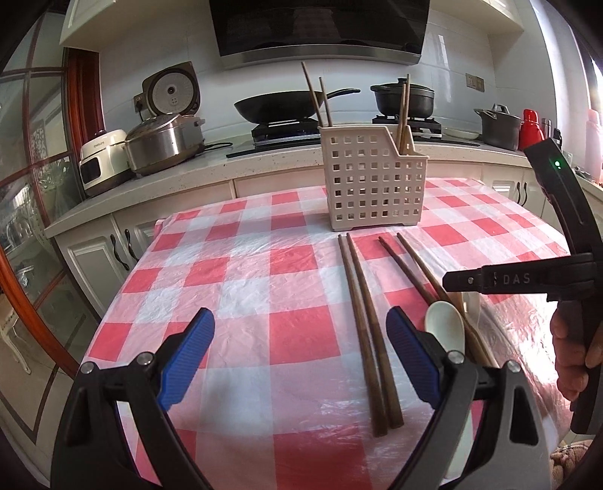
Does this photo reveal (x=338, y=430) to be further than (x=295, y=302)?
No

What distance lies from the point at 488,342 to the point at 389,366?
0.320 ft

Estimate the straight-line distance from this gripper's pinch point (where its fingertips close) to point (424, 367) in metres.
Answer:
0.077

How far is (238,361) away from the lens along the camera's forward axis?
0.563 feet

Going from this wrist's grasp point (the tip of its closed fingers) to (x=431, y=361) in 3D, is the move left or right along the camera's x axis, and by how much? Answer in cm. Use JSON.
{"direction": "right", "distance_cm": 4.8}

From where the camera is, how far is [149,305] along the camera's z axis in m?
0.238

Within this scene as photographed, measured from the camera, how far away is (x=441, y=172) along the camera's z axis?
53.4cm

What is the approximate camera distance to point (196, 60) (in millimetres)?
733

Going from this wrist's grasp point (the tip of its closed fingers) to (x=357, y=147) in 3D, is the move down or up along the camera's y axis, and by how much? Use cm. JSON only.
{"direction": "up", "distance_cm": 16.3}

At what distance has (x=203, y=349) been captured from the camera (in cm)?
9.9

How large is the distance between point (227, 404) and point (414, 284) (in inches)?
8.22

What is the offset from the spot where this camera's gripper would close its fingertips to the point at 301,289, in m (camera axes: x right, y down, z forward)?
(0.001, 0.008, 0.111)

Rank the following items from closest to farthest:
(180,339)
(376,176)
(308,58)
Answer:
(180,339)
(376,176)
(308,58)

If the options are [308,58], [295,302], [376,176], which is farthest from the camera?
[308,58]

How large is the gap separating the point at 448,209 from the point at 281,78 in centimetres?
91.4

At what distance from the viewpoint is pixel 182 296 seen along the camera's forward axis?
249 mm

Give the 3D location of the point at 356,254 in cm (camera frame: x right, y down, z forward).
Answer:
(6.8, 0.8, 27.8)

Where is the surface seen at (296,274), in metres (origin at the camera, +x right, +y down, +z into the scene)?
(-0.005, 0.030, 0.263)

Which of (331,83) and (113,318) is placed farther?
(331,83)

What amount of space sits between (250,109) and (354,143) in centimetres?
50.4

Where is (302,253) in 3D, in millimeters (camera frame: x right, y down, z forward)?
(3, 7, 299)

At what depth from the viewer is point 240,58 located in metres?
0.700

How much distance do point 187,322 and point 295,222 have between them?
0.773 feet

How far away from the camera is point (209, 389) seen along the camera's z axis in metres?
0.149

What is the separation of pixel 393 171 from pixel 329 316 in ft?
0.684

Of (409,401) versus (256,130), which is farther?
(256,130)

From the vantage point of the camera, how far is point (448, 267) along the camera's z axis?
9.27 inches
